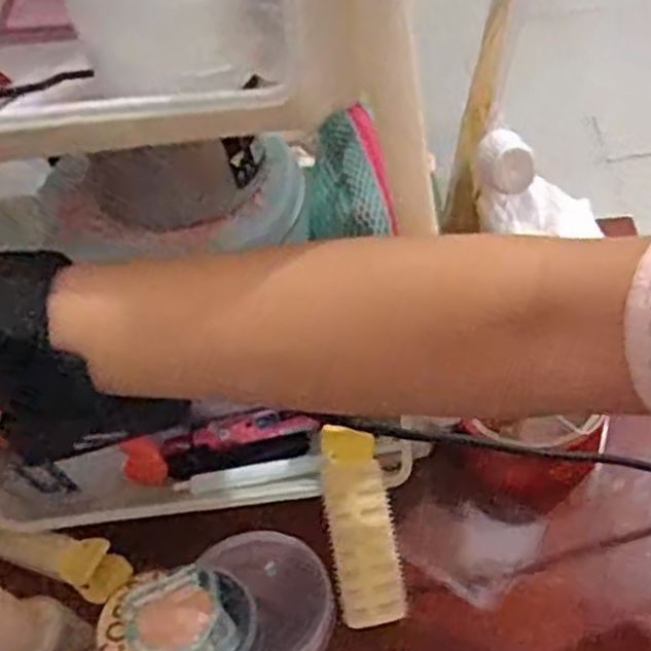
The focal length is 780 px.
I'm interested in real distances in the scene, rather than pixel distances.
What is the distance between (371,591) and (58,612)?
0.15 metres

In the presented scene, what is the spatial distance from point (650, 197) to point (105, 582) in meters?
1.75

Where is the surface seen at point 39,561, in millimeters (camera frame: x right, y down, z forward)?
(-155, 132, 454)

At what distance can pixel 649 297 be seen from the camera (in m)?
0.24

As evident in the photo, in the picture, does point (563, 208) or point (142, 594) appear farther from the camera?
point (563, 208)

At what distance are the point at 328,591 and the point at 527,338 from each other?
0.21 meters

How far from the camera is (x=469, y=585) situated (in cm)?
41.2

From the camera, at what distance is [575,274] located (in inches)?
10.47

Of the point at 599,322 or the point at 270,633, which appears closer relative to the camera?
the point at 599,322

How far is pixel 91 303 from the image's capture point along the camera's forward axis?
0.929ft

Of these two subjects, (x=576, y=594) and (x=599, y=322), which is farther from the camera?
(x=576, y=594)

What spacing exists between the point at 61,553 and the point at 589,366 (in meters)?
0.32

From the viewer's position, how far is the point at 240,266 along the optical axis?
0.946 ft

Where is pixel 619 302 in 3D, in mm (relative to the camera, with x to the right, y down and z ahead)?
(101, -9, 262)

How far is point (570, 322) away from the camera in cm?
26.8

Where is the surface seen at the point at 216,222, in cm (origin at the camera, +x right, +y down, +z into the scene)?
(-5.1, -4.9, 42.8)

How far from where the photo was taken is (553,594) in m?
0.40

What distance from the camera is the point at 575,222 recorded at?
566 mm

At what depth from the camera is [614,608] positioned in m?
0.39

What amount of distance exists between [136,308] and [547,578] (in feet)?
0.87

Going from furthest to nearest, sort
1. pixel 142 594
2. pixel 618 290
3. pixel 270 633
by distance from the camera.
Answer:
pixel 270 633 → pixel 142 594 → pixel 618 290

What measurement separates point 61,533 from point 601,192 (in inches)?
67.19

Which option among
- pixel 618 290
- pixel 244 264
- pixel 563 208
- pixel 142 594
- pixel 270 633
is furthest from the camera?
pixel 563 208
